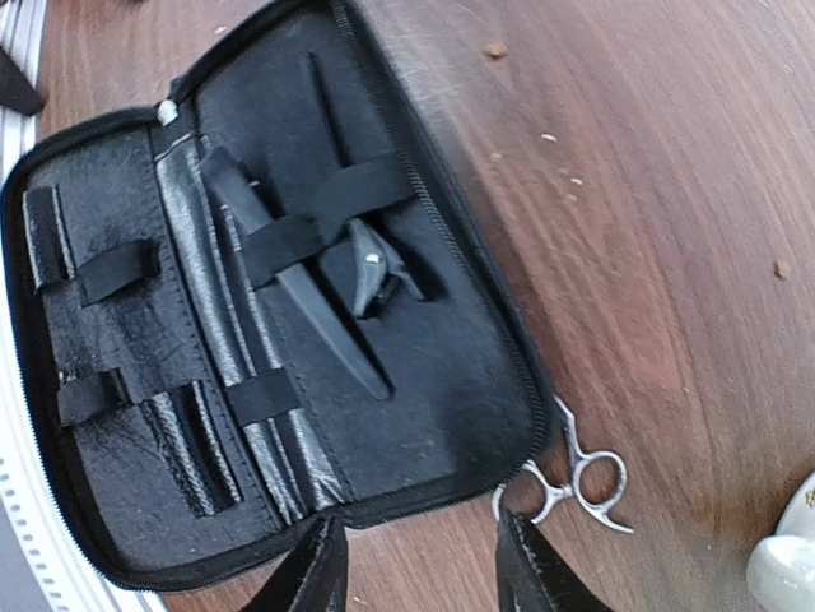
<question>Q: in the tool frame, how should the end effector translate to align with the black zip case seen at (x=273, y=338)? Reply in plain English.</question>
<answer>Needs 5.7 cm to the left and 0.9 cm up to point at the black zip case seen at (x=273, y=338).</answer>
<question>Do we move right or left to line up with the scissors seen at (x=581, y=459)? Answer in a sentence.</question>
<answer>I'd say right.</answer>
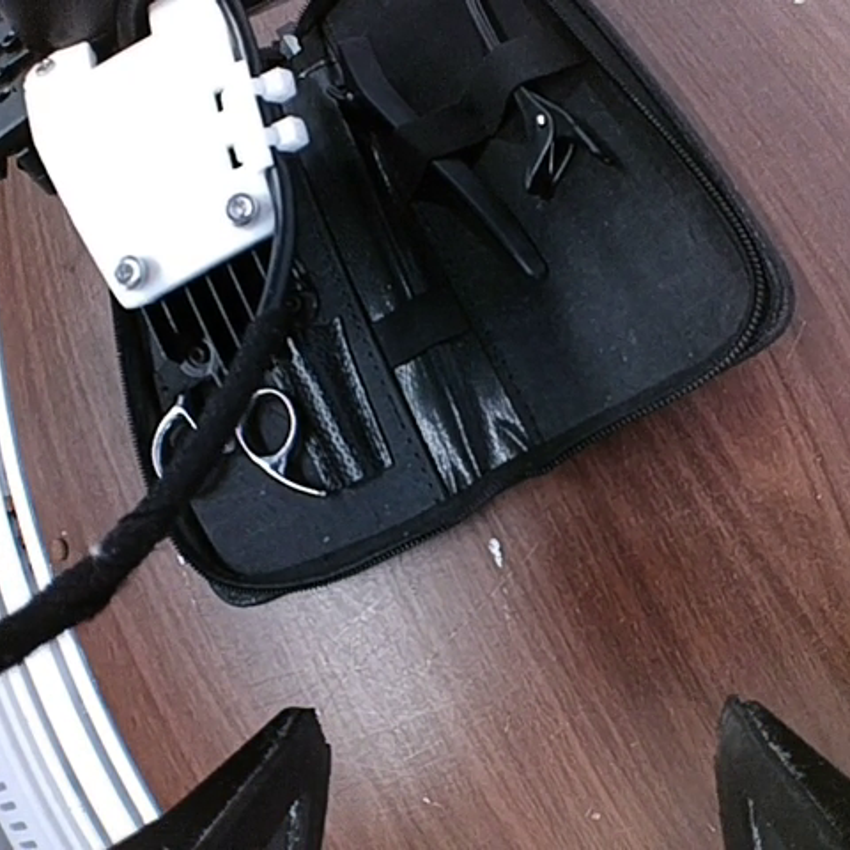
<question>Do we move right or left to line up with the scissors seen at (x=273, y=464)? Answer in a sentence.</question>
<answer>I'd say left.</answer>
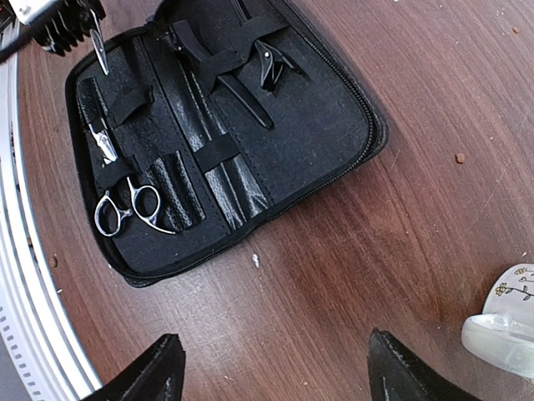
<question>Do we move right or left to line up with the black zip case seen at (x=229, y=109)? Answer in a sentence.</question>
<answer>I'd say left.</answer>
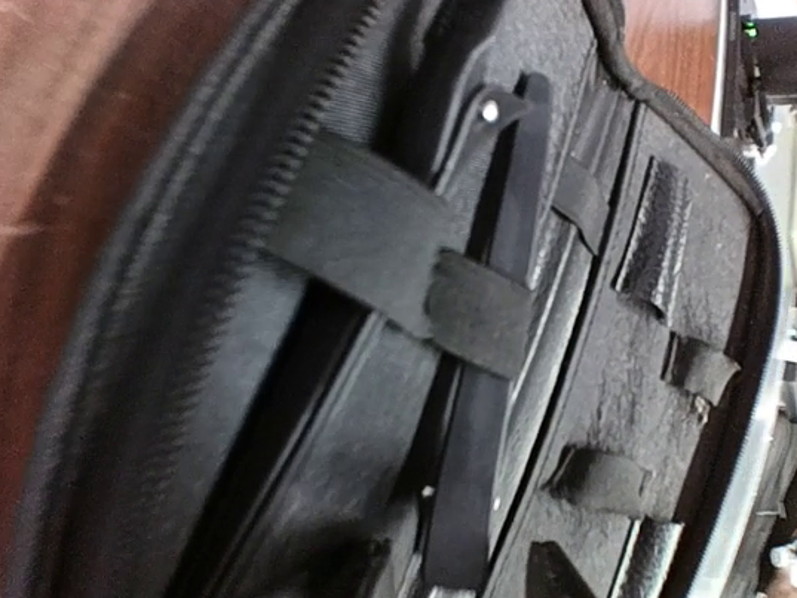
<question>Do we move right or left to line up with the black elastic strap seen at (x=698, y=368)? Answer in a sentence.</question>
<answer>I'd say right.</answer>
